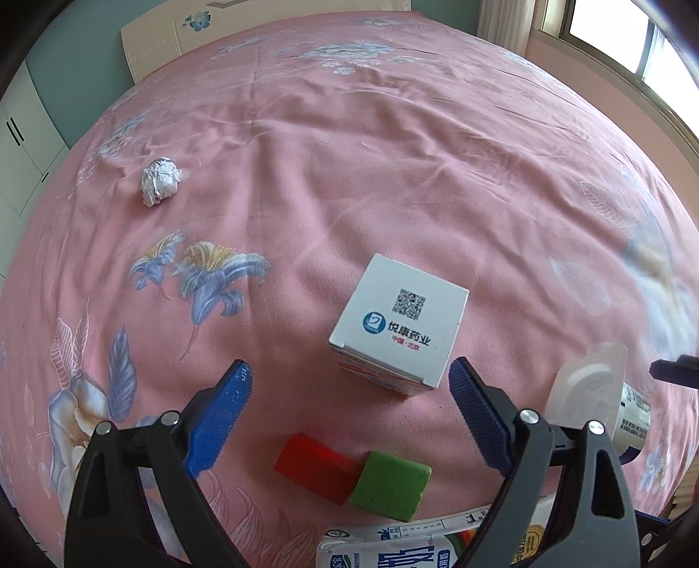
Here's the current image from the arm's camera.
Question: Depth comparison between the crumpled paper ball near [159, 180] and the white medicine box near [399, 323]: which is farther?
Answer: The crumpled paper ball

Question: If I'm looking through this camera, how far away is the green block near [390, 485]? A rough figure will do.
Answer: 9 centimeters

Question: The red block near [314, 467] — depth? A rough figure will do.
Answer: 11 centimeters

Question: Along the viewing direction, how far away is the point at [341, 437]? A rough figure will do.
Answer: 13 centimeters

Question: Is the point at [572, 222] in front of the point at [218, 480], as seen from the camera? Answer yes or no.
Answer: No

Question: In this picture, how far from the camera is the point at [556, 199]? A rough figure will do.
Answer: 19 centimeters

